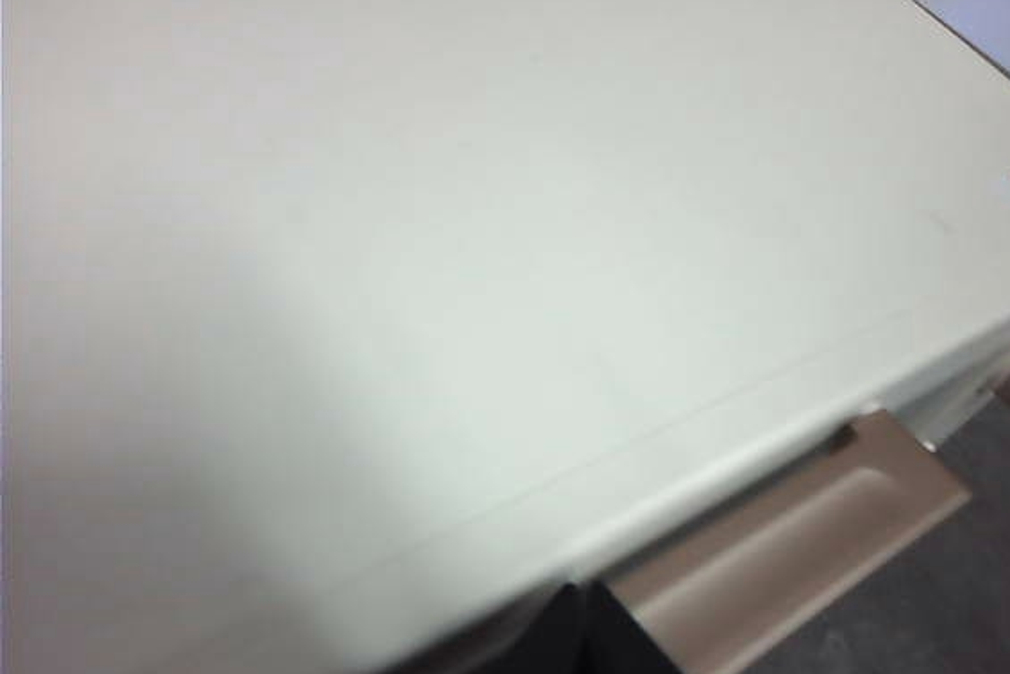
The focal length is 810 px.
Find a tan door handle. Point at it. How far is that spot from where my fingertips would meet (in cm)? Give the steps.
Where the fingertips would meet: pixel (592, 605), depth: about 12.3 cm
Tan door handle: pixel (733, 583), depth: about 14.2 cm
Forward = object depth - fingertip depth = 14.2 - 12.3 = 1.9 cm
Right of the fingertips: about 2.5 cm
Down from the fingertips: about 0.1 cm
Distance = sqrt(forward^2 + right^2 + down^2) = sqrt(1.9^2 + 2.5^2 + 0.1^2) = 3.1 cm
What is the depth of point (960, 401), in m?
0.269
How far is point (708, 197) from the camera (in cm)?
18.5
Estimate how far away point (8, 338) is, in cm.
12.9
